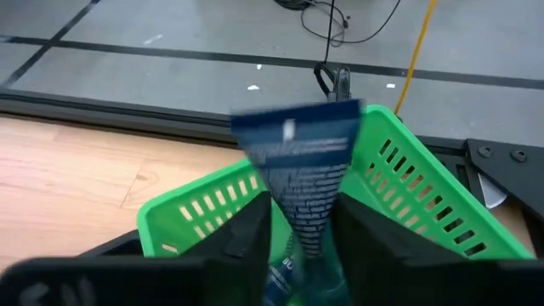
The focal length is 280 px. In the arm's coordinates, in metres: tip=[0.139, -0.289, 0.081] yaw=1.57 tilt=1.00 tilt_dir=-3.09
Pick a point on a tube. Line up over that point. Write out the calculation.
Tube: pixel (297, 173)
Where the gripper would land: (299, 200)
Error right in the picture ≈ -0.001 m
Error up in the picture ≈ -0.006 m, after correcting for the viewing angle (in raw pixels, the point is above the landing spot)
Picture right, in the arm's axes = (cos(yaw), sin(yaw)) = (cos(1.57), sin(1.57)) = (0.001, 1.000)
Picture up, in the arm's axes = (-sin(yaw), cos(yaw)) = (-1.000, 0.001)
Move = error right × picture right + error up × picture up = -0.001 × (0.001, 1.000) + (-0.006) × (-1.000, 0.001) = (0.006, -0.001) m
Goal = tip + move = (0.139, -0.289) + (0.006, -0.001) = (0.145, -0.290) m
Distance to move = √(0.006² + (-0.001)²) = 0.006 m
Lined up before the move (within 0.02 m)? 0.006 < 0.02, so yes
